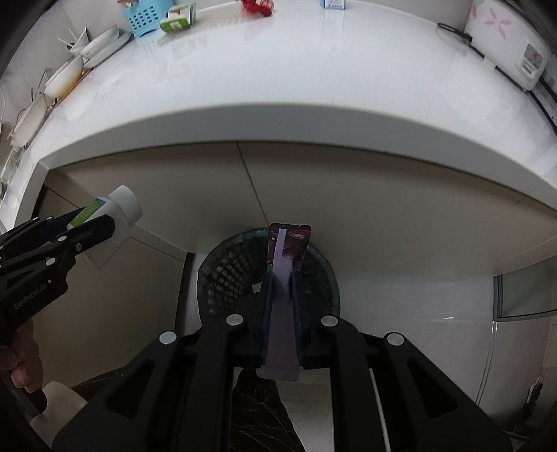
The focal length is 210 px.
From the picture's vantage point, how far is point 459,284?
0.802m

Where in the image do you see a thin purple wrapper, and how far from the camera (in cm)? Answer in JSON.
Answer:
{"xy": [287, 243], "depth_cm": 13.2}

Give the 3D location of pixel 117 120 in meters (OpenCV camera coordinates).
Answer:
(-0.159, -0.102, 0.141)

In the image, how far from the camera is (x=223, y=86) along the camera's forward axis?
0.439 feet

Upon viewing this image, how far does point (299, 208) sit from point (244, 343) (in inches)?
10.09

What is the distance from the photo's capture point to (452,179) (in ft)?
0.578

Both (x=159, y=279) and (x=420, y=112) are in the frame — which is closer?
(x=420, y=112)

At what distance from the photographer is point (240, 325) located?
0.238 ft

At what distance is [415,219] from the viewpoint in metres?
0.283

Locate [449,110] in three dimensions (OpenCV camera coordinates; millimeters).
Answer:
(134, -95, 115)

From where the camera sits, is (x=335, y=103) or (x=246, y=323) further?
(x=335, y=103)

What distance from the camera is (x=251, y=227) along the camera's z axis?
42.3 cm

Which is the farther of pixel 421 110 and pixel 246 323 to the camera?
pixel 421 110

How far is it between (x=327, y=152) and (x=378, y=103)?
0.077m

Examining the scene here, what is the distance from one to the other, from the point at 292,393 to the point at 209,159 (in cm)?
97.8

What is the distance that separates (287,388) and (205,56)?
107.9 cm

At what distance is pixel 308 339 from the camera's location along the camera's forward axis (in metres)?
0.070

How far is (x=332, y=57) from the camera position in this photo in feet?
0.464

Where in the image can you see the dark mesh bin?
(226,267)
